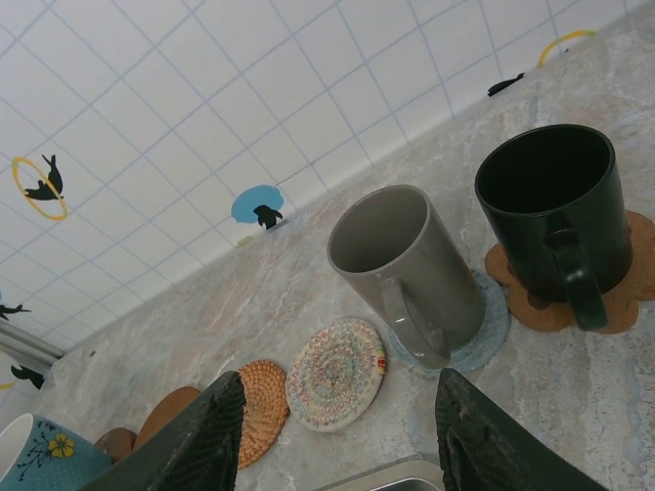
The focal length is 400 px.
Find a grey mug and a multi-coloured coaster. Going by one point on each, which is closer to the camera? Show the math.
Grey mug: pixel (410, 276), depth ≈ 25.2 cm
Multi-coloured coaster: pixel (338, 370), depth ≈ 36.2 cm
Comparison: 25.2 < 36.2
Closer: grey mug
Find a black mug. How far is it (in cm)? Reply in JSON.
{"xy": [549, 184], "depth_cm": 28.5}
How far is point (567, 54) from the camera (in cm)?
48.3
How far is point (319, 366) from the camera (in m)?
0.38
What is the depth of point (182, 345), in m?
0.55
